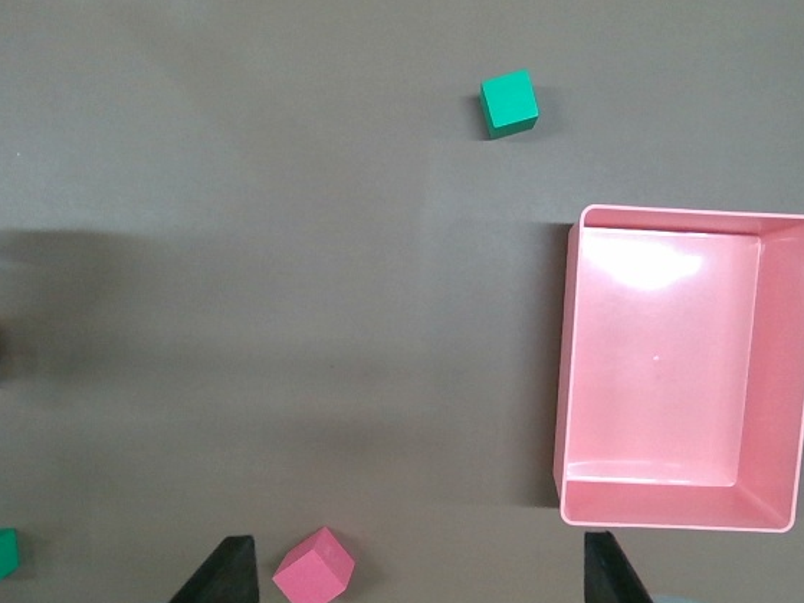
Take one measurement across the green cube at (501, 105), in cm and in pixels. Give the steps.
True span ~ 5.6 cm
Edge pixels: (483, 111), (535, 97)
Span in pixels = sqrt((535 - 483)**2 + (111 - 97)**2) = 54 px
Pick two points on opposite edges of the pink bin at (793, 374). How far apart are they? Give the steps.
True span ~ 32.4 cm
Edge pixels: (679, 528), (699, 210)
Span in pixels = sqrt((699 - 679)**2 + (528 - 210)**2) = 319 px
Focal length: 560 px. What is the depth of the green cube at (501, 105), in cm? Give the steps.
Distance from the camera = focal length * true span / span in pixels = 560 * 5.6 / 54 = 58.1 cm
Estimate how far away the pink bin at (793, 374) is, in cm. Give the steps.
Distance from the camera = focal length * true span / span in pixels = 560 * 32.4 / 319 = 56.9 cm
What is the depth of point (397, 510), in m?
0.667
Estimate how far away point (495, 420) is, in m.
0.655
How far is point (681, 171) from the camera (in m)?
0.622
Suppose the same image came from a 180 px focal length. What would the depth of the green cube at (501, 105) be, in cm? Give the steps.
Distance from the camera = focal length * true span / span in pixels = 180 * 5.6 / 54 = 18.7 cm
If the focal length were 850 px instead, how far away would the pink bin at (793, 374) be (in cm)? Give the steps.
Distance from the camera = focal length * true span / span in pixels = 850 * 32.4 / 319 = 86.3 cm
